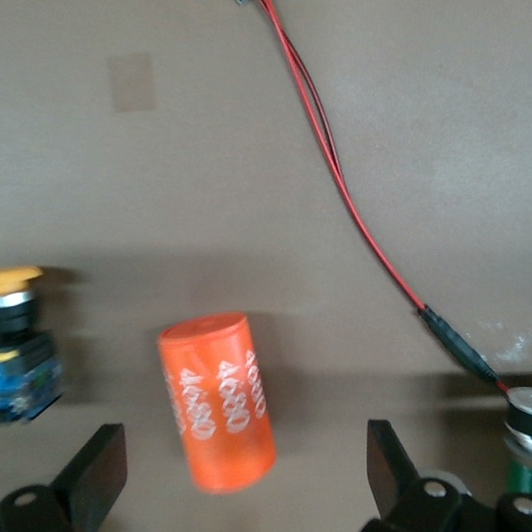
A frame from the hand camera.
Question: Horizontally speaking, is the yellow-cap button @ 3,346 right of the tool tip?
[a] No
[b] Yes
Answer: [a]

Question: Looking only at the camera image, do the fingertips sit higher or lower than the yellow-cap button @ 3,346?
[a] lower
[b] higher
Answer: [a]

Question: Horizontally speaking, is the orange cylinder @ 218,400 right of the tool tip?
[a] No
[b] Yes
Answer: [a]

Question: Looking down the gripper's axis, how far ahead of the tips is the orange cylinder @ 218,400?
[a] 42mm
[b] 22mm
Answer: [a]

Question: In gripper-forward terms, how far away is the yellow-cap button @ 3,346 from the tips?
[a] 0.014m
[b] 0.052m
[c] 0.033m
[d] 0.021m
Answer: [b]

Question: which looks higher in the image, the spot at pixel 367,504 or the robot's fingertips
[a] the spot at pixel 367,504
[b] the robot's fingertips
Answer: [b]

